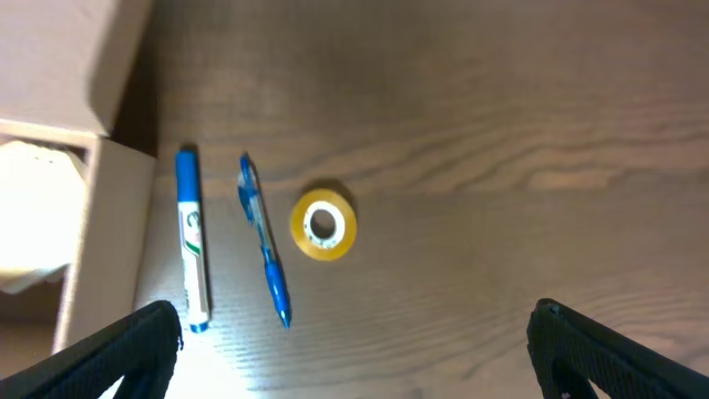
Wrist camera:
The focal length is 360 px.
Along the gripper's pointing direction, the blue pen at [249, 194] lies ahead of the fingertips by 191 mm.
The left/right gap between the gripper fingers and the tape roll at [324, 248] measures 23 mm to the left.
The off-center distance of the blue pen at [249, 194] from the gripper centerline is 83 mm to the left.
Only counting the approach direction, the tape roll at [324, 248] is forward of the fingertip plane by 178 mm.
